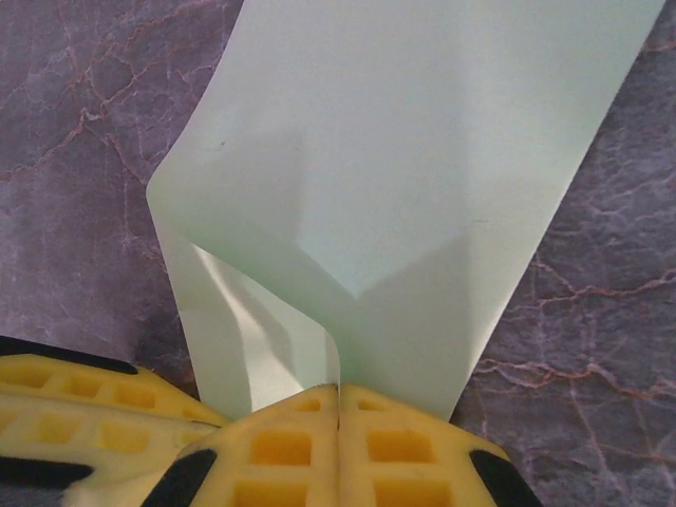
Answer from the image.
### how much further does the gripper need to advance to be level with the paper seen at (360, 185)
~2.3 cm

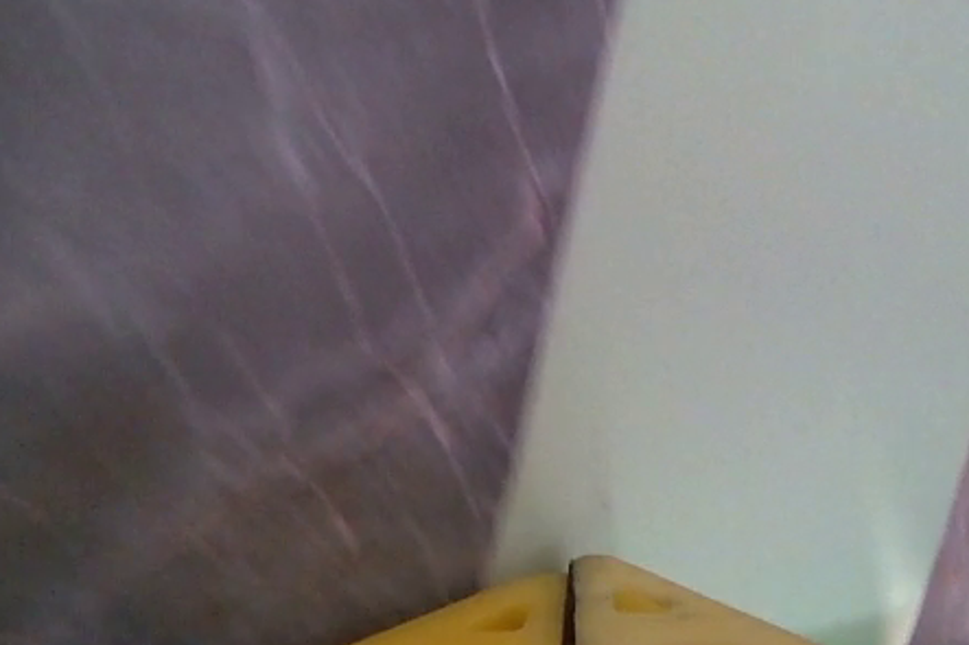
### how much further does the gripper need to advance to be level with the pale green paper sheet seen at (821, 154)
~4.5 cm

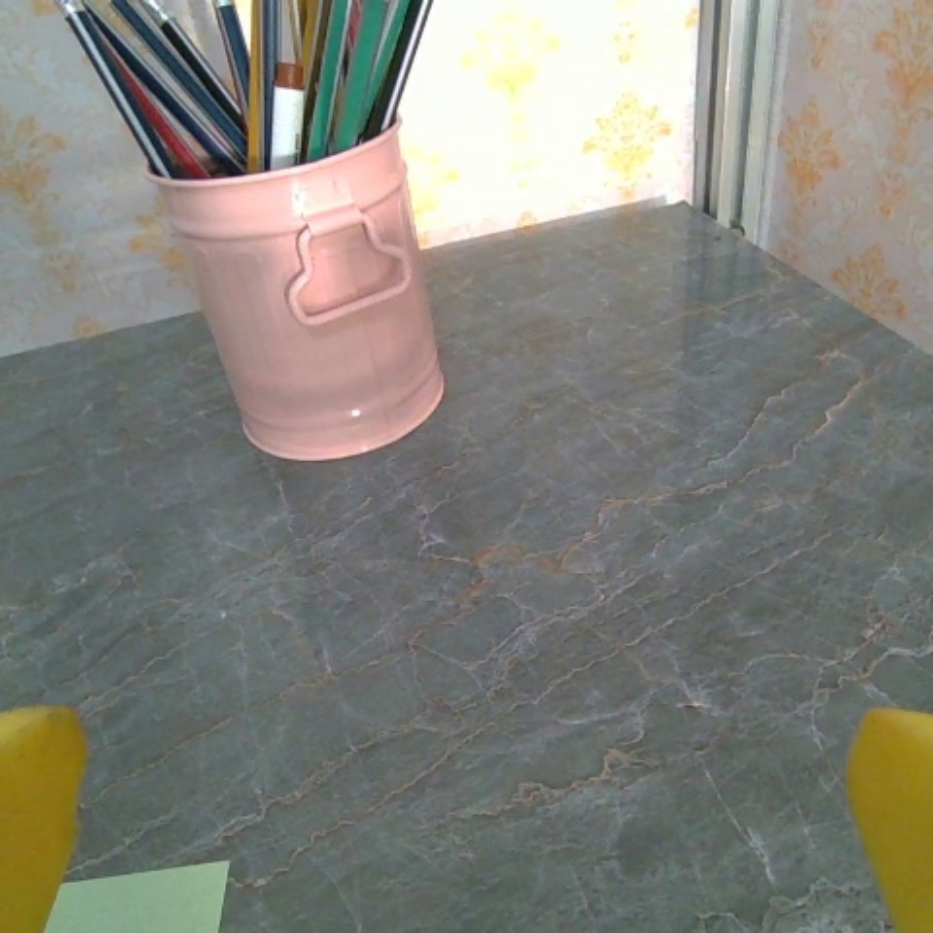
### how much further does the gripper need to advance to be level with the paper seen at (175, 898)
~4.5 cm

